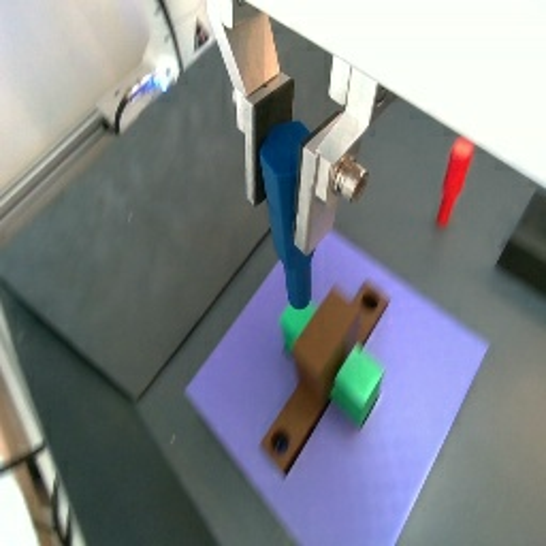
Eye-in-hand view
Q1. Out of point (x=402, y=71) and point (x=459, y=376), which one is the farther away?
A1. My answer is point (x=459, y=376).

Q2. Straight-line distance, point (x=199, y=483) to point (x=459, y=376)?
A2. It comes to 29.4cm.

Q3. What's the camera's distance to point (x=152, y=335)?
A3. Approximately 44.2cm.

Q4. If I'm looking through this camera, how far away is point (x=517, y=444)?
A4. Around 34.3cm.

Q5. Answer this for the image: point (x=288, y=218) closer to the camera than point (x=199, y=483)?
A5. Yep

Q6. In the actual world, point (x=517, y=222) is how far from point (x=402, y=71)?
A6. Estimated: 49.0cm.

Q7. depth of point (x=517, y=222)
A7. Roughly 44.8cm from the viewpoint.

